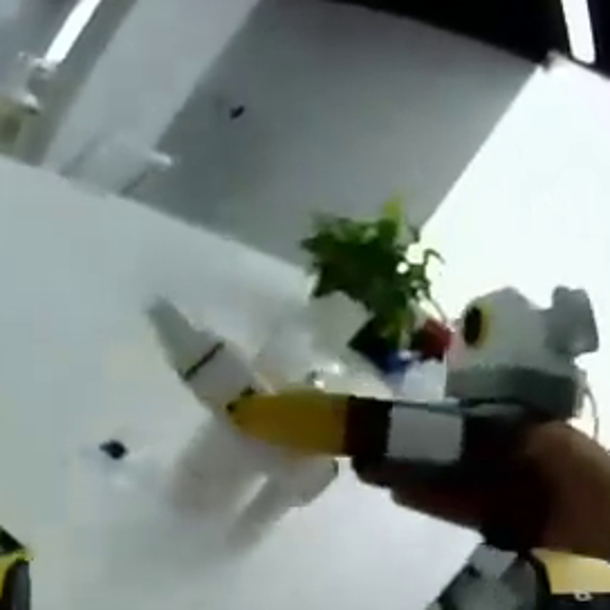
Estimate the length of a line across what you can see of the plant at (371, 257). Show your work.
Physical span: about 33.9 cm
Opposite edges: (314, 221), (429, 295)
Span in pixels = sqrt((429 - 314)^2 + (295 - 221)^2) = 137 px
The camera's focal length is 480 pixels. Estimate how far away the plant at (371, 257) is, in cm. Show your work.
Depth = focal length * physical span / span in pixels = 480 * 33.9 / 137 = 118.8 cm
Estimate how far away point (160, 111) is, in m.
2.66
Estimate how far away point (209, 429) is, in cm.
38.0
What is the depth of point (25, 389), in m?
0.41
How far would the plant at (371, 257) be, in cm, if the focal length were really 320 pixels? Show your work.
Depth = focal length * physical span / span in pixels = 320 * 33.9 / 137 = 79.2 cm
